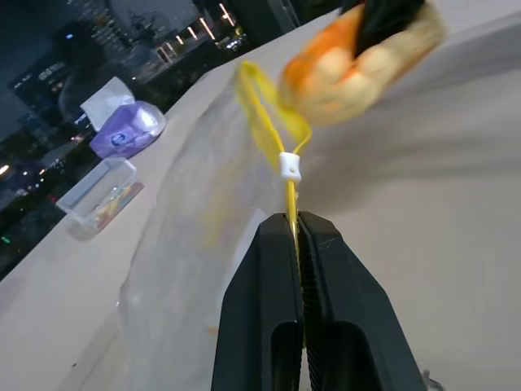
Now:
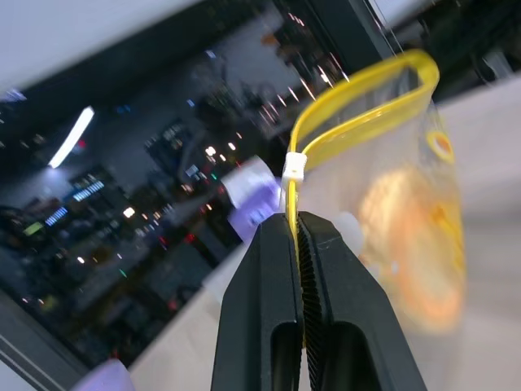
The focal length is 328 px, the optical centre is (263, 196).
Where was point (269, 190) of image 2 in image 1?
[131, 113]
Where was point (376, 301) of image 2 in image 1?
on the gripper
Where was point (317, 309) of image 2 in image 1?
on the gripper
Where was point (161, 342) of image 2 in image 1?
[19, 270]
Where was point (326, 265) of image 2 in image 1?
on the gripper
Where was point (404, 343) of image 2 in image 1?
on the gripper
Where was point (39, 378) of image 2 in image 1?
out of view
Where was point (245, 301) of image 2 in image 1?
on the gripper
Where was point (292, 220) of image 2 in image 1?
on the gripper
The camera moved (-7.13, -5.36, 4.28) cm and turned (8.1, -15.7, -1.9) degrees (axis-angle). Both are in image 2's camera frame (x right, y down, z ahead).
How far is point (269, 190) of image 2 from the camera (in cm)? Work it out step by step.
Same point in image 1: (131, 113)
Lens distortion: small
With the camera's turn undone = (131, 113) rotated by (-8.1, 15.7, 1.9) degrees = (231, 162)
Parallax in x = 231 - 269 = -38 px
Pixels from centre = 231 - 263 = -32 px
Depth = (focal length * move right - pixels from centre * move ahead) / parallax = (328 * (-7.13) - (-32) * 4.28) / (-38) = (-2338.64 - (-136.96)) / (-38) = -2201.68 / (-38) = 57.9 cm
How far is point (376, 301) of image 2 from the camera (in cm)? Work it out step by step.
Same point in image 1: it moves with the camera, so can't triangulate
Depth: about 6.5 cm
